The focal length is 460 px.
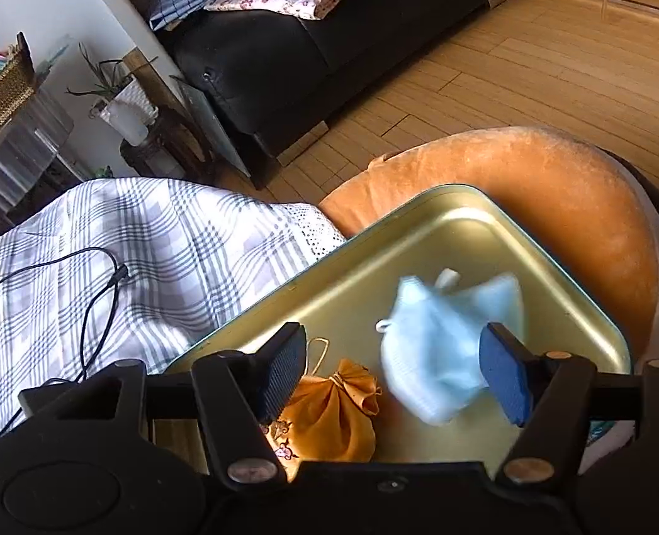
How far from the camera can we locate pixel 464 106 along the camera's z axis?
987 millimetres

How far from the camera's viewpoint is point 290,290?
343 millimetres

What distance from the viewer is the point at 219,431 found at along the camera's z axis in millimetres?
69

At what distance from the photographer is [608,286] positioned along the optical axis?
242 millimetres

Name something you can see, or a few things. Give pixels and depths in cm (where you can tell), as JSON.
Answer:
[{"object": "tray", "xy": [514, 227], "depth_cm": 27.5}, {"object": "pouch", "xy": [335, 417], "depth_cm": 25.3}, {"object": "black sofa", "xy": [357, 1], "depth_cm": 94.8}, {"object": "mask", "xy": [444, 335]}]

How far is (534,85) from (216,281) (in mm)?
825

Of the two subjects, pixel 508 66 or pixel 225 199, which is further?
pixel 508 66

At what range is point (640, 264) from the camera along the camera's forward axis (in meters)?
0.238

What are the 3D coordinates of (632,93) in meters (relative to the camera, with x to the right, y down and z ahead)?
(0.611, -0.349, 0.768)

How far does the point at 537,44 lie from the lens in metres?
0.988

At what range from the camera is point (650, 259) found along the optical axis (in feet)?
0.783

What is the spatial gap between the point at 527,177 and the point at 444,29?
1.006 m

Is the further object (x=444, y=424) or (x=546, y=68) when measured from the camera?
(x=546, y=68)

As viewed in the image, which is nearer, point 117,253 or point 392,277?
point 392,277

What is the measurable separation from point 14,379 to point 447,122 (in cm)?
95.5

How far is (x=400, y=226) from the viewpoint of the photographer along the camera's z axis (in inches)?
13.14

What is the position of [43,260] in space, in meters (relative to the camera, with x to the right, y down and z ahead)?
(-0.465, 0.000, 0.661)

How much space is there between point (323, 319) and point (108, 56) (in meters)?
1.127
